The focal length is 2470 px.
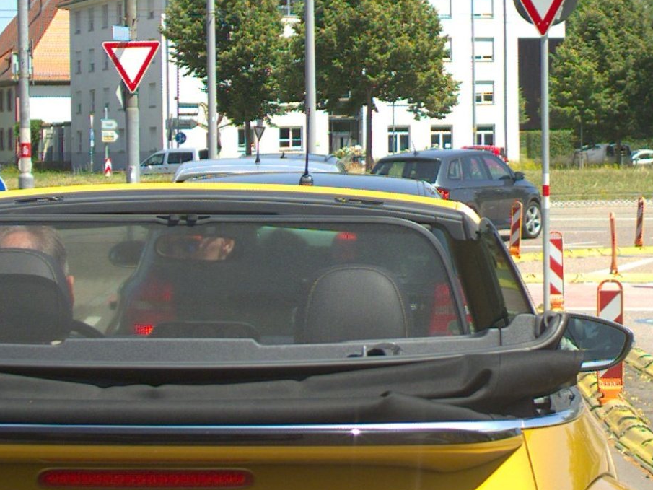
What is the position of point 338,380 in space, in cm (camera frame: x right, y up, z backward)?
(2, -21, -386)

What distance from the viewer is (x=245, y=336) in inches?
183

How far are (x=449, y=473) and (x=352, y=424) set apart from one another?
0.61 feet

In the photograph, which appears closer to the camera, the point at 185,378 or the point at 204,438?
the point at 204,438

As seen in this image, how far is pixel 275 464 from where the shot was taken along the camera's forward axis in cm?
365

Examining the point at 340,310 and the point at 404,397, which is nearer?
the point at 404,397

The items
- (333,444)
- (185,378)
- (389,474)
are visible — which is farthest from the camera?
(185,378)

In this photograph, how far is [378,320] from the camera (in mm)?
4643

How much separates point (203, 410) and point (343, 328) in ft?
3.16

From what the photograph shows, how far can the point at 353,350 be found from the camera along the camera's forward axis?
4657 mm

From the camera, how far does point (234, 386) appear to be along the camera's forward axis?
3.86 meters

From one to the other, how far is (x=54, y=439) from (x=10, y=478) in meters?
0.21

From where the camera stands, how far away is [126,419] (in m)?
3.68

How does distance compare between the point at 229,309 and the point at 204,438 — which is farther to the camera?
the point at 229,309

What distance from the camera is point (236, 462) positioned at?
12.0 ft

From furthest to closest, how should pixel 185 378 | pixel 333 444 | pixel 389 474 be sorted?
pixel 185 378, pixel 333 444, pixel 389 474

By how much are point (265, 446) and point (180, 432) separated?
0.42 feet

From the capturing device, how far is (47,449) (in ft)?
12.0

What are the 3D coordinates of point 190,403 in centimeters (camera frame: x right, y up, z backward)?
(-21, -24, -384)

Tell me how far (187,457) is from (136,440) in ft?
0.28

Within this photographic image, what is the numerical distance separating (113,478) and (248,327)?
4.03 feet

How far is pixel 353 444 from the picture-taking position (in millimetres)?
3654

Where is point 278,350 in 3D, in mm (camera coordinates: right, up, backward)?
(-90, -197, -4650)
